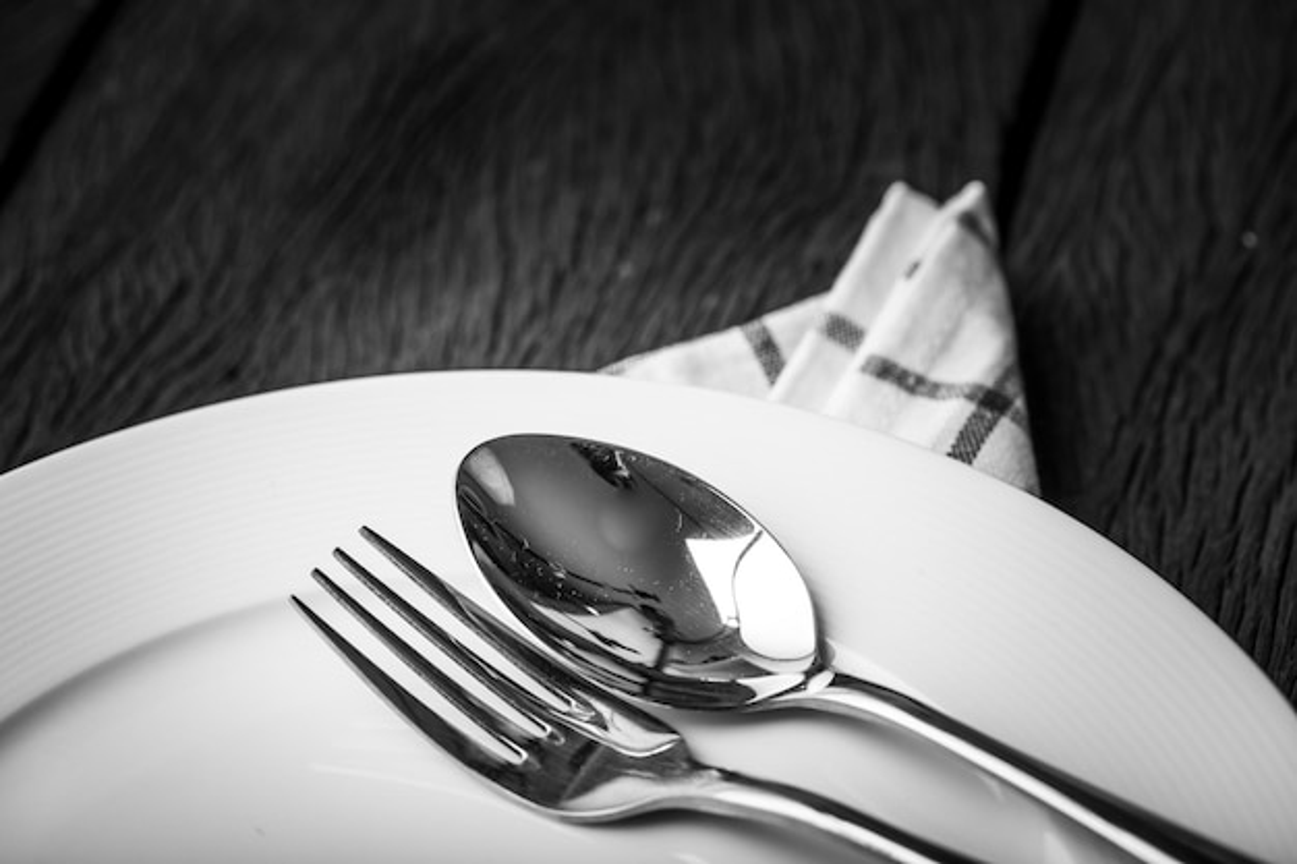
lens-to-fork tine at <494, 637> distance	41 centimetres
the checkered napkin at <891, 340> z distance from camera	51 centimetres
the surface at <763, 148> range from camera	59 centimetres
